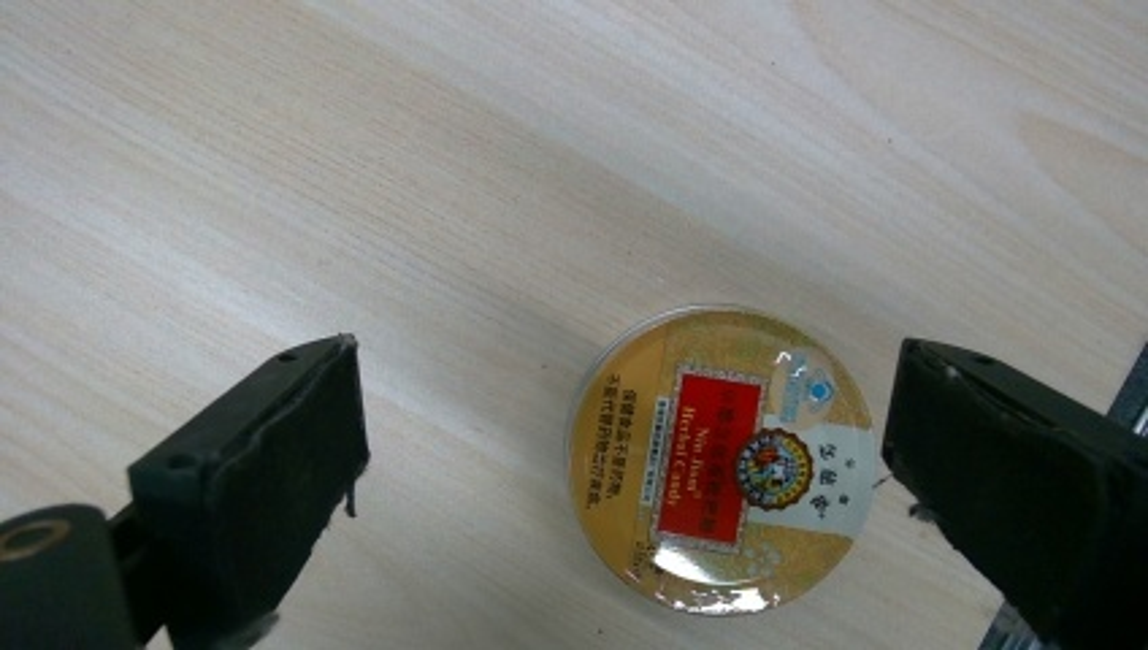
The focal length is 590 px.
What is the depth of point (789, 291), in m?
0.15
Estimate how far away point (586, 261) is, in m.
0.15
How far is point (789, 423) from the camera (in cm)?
12.5
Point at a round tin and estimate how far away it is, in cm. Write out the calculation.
Pixel: (724, 448)
Opposite edges: (722, 307), (722, 613)
Size in pixels = 613 - 307 = 306 px
Physical size ≈ 6.6 cm
Depth = focal length · physical size / size in pixels = 590 · 6.6 / 306 = 12.7 cm
